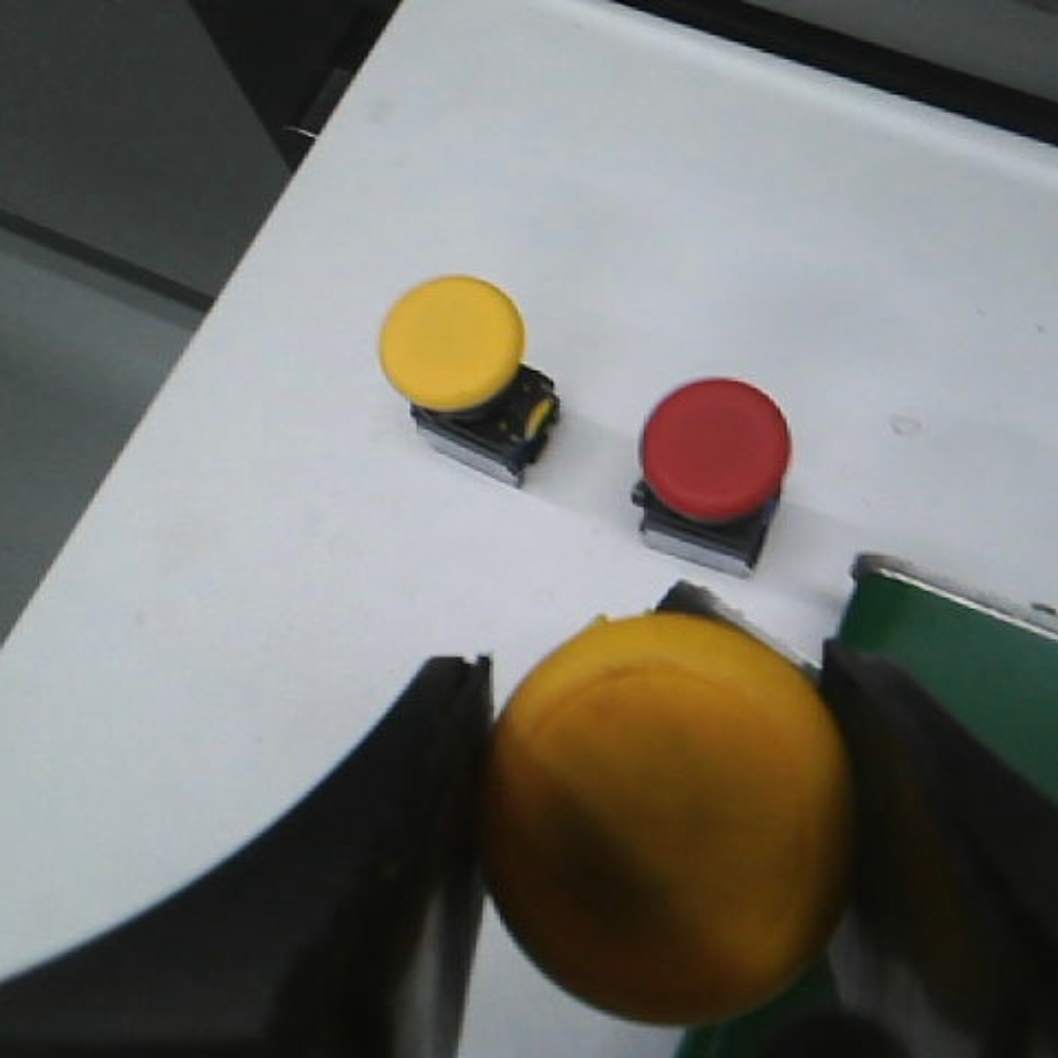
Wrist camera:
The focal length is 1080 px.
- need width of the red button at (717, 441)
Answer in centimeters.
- 4 cm
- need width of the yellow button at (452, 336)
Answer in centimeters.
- 4 cm
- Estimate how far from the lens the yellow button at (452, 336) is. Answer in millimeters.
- 283 mm
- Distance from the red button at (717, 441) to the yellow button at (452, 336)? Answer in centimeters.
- 7 cm
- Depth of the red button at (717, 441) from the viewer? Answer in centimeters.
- 27 cm
